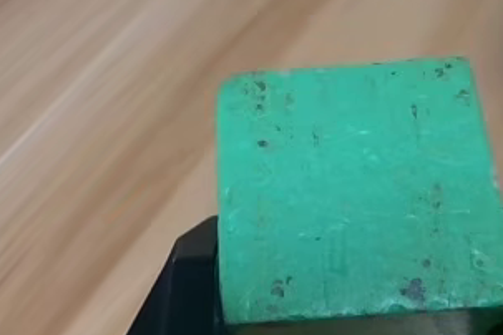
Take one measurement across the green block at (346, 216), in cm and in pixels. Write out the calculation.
True span: about 3.9 cm
Edge pixels: (217, 227), (502, 204)
Span in pixels = sqrt((502 - 217)^2 + (227 - 204)^2) = 286 px
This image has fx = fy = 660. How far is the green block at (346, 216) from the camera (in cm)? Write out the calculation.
Depth = focal length * true span / span in pixels = 660 * 3.9 / 286 = 9.0 cm
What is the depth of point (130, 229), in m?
0.267
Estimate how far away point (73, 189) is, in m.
0.284
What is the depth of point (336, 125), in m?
0.097
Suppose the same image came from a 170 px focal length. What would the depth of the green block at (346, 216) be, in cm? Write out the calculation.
Depth = focal length * true span / span in pixels = 170 * 3.9 / 286 = 2.3 cm
